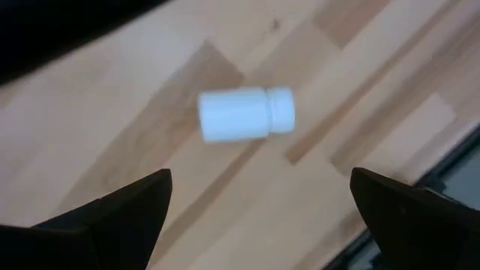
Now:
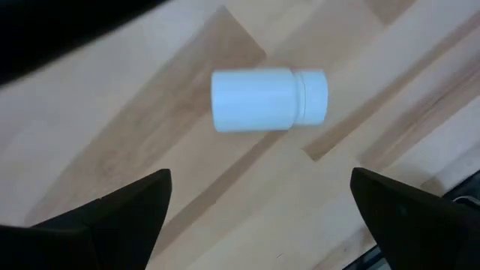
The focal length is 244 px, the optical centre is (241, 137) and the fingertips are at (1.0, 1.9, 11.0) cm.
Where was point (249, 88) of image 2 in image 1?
[231, 106]
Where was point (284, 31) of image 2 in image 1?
[258, 58]
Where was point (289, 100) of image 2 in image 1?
[263, 113]
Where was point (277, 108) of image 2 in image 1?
[254, 120]
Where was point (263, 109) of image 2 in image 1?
[243, 121]
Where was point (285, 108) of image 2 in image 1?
[261, 120]
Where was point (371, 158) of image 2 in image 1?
[341, 159]
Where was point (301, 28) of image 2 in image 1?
[272, 54]
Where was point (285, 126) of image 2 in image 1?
[262, 135]
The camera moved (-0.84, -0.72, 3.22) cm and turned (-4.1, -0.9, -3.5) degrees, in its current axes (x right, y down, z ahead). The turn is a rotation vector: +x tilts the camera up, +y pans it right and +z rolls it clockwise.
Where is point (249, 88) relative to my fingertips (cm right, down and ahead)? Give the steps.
In image 1: (231, 106)
Lens distortion: small
Without the rotation = (231, 106) rotated by (4.1, 0.9, 3.5) degrees = (237, 88)
Disparity in x = 237 − 249 = -12 px
Pixels from centre = 237 − 241 = -4 px
Depth = (focal length × move right − pixels from centre × move ahead) ÷ disparity = (244 × (-0.84) − (-4) × 3.22) ÷ (-12) = (-204.96 − (-12.88)) ÷ (-12) = -192.08 ÷ (-12) = 16.0 cm
Right of the camera = (x − centre x) × depth ÷ focal length = (249 − 241) × 16.0 ÷ 244 = 0.5 cm
Down from the camera = (y − centre y) × depth ÷ focal length = (88 − 137) × 16.0 ÷ 244 = -3.2 cm
From the fingertips = (right, down, depth) − fingertips = (0.5, -3.2, 16.0) − (1.0, 1.9, 11.0) = (-0.5, -5.1, 5.0) cm
Would the fingertips close on that exact spot? no
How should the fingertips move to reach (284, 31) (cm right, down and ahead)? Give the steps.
In image 1: (258, 58)
Lens distortion: small
Without the rotation = (258, 58) rotated by (4.1, 0.9, 3.5) degrees = (268, 39)
Disparity in x = 268 − 284 = -16 px
Pixels from centre = 268 − 241 = 27 px
Depth = (focal length × move right − pixels from centre × move ahead) ÷ disparity = (244 × (-0.84) − 27 × 3.22) ÷ (-16) = (-204.96 − 86.94) ÷ (-16) = -291.9 ÷ (-16) = 18.2 cm
Right of the camera = (x − centre x) × depth ÷ focal length = (284 − 241) × 18.2 ÷ 244 = 3.2 cm
Down from the camera = (y − centre y) × depth ÷ focal length = (31 − 137) × 18.2 ÷ 244 = -7.9 cm
From the fingertips = (right, down, depth) − fingertips = (3.2, -7.9, 18.2) − (1.0, 1.9, 11.0) = (2.2, -9.8, 7.2) cm
Would the fingertips close on that exact spot? no
